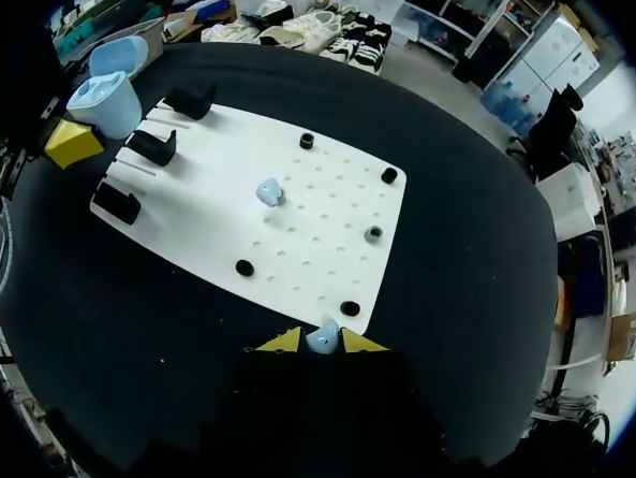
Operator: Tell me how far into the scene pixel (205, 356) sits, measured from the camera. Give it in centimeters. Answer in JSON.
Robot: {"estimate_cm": 14.4}
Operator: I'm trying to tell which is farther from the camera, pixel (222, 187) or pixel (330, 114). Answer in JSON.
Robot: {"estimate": "pixel (330, 114)"}
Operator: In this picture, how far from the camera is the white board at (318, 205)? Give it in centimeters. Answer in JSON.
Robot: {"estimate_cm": 18.0}
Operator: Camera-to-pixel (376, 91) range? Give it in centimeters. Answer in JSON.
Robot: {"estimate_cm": 24.9}
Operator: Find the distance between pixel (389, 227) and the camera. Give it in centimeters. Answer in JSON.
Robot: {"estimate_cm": 18.6}
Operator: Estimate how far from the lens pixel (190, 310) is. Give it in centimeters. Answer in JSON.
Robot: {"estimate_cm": 15.1}
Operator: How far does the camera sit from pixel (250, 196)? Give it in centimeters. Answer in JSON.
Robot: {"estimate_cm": 17.4}
